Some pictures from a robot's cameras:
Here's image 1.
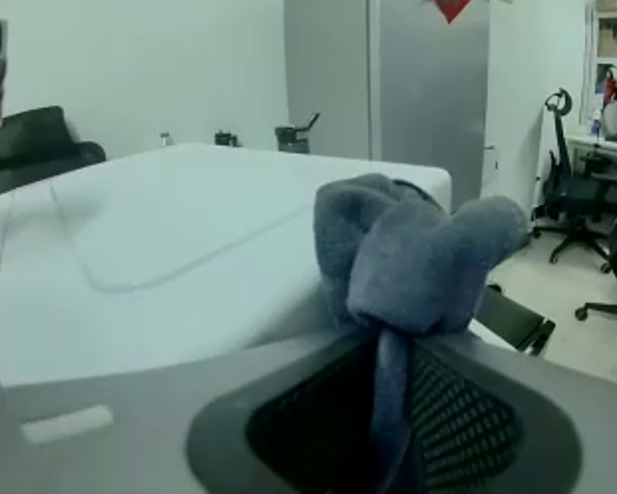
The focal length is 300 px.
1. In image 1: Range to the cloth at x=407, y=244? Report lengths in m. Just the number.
0.097
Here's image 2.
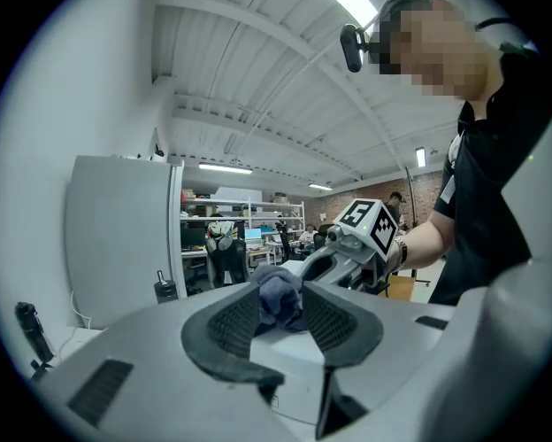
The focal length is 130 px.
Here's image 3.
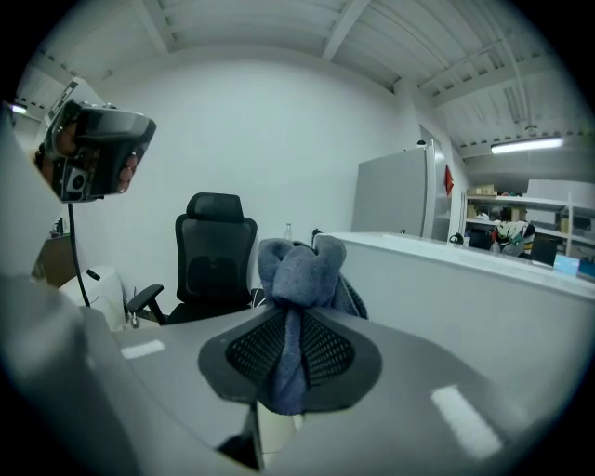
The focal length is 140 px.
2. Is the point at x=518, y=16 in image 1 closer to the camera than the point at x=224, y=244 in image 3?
no
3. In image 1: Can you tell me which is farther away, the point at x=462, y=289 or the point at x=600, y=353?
point at x=600, y=353
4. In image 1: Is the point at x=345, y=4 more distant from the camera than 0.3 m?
yes
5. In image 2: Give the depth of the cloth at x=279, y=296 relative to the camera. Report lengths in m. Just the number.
0.141
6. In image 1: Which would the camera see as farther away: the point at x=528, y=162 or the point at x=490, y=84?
point at x=528, y=162
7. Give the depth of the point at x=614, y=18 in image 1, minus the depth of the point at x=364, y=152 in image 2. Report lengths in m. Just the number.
-1.562
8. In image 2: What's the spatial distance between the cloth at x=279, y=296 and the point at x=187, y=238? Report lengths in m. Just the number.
2.990
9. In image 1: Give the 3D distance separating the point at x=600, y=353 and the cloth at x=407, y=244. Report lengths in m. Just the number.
1.561
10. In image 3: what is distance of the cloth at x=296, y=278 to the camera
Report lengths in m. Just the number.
0.098
